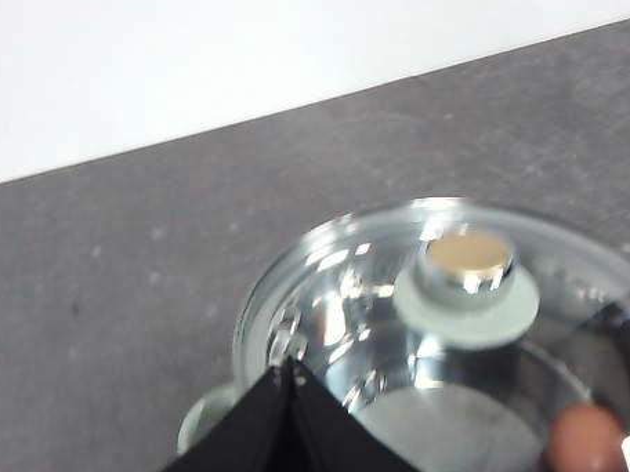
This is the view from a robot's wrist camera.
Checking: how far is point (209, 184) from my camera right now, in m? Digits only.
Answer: 0.726
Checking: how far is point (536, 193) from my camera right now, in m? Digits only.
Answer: 0.654
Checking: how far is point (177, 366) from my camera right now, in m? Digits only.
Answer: 0.515
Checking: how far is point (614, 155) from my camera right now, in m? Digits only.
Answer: 0.697
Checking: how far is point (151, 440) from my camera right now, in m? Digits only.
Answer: 0.460
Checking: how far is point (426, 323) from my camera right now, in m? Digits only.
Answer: 0.301
